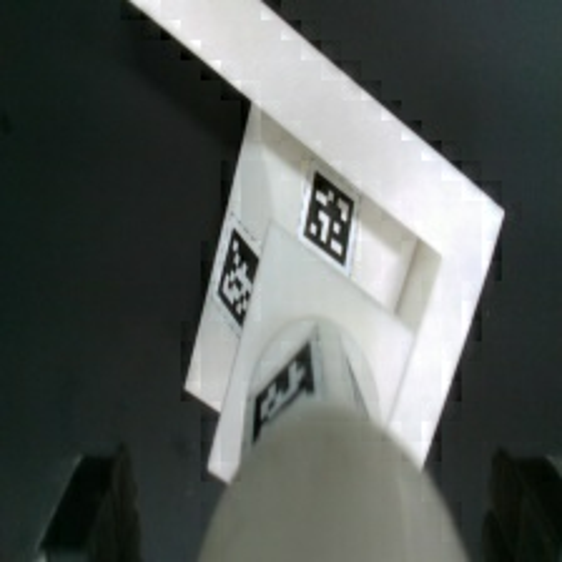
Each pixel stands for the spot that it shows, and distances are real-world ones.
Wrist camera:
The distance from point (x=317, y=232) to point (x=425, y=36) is 2.8 inches.
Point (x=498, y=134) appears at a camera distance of 7.5 inches.
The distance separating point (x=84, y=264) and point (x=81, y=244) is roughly 0.2 inches.
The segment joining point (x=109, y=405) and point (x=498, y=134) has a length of 8.1 inches.
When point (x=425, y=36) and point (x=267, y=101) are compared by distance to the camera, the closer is point (x=267, y=101).
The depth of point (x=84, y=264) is 7.6 inches.
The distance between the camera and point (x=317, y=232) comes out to 6.8 inches.
